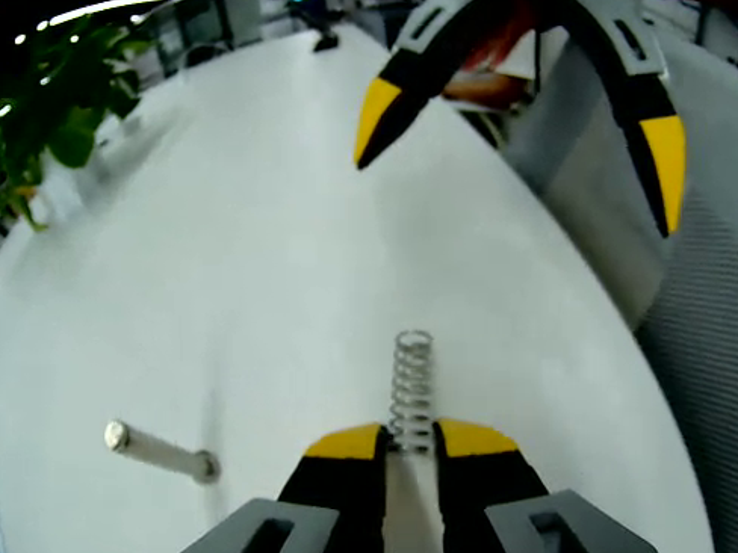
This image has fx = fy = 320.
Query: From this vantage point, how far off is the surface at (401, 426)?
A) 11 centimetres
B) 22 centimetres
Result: A
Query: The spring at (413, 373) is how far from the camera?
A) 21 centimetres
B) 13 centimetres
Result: B
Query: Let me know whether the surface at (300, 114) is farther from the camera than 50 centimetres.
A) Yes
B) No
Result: B
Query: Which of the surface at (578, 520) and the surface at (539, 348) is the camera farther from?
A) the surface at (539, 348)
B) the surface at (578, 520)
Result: A
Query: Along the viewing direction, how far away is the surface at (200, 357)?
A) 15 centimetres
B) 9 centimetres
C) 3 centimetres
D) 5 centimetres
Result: A
